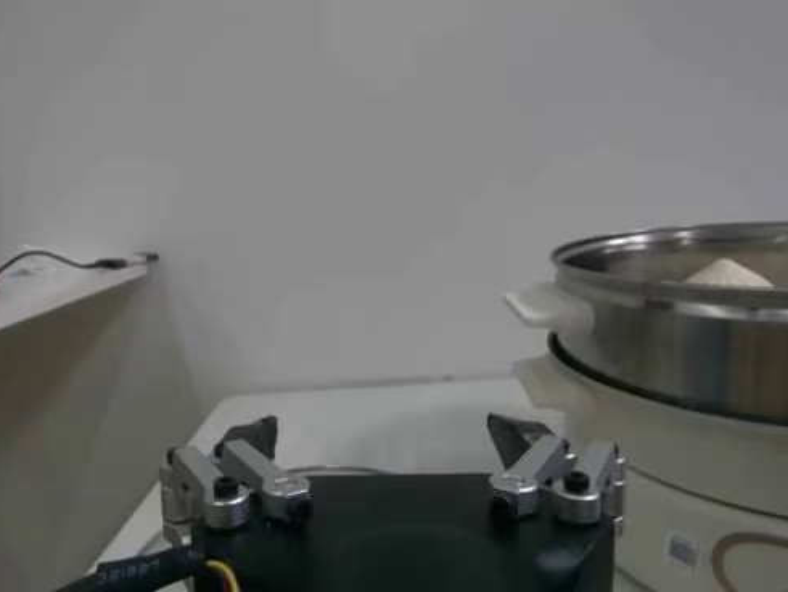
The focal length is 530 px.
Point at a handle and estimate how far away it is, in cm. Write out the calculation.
Position in the image: (554, 311)
Endpoints: (510, 308), (591, 308)
Size in pixels = 591 - 510 = 81 px
Physical size ≈ 5.4 cm
Distance from the camera = focal length × physical size / size in pixels = 530 × 5.4 / 81 = 35.3 cm
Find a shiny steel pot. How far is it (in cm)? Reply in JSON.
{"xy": [735, 353], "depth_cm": 27.3}
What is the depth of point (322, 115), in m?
0.703
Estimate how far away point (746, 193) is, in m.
0.687
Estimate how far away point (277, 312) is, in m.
0.768
